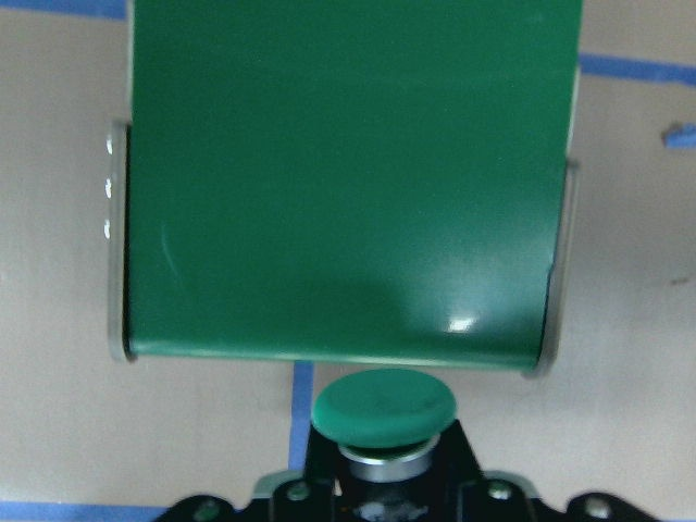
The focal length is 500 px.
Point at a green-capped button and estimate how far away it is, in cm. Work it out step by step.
Location: (373, 408)
Opposite edges: (313, 408), (455, 408)
Span in the image = 455 − 313 = 142 px
Physical span ≈ 4.0 cm
Distance = focal length × physical span / span in the image = 500 × 4.0 / 142 = 14.1 cm
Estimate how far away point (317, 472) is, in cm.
12.4
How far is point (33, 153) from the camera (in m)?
0.230
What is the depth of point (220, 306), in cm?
17.3
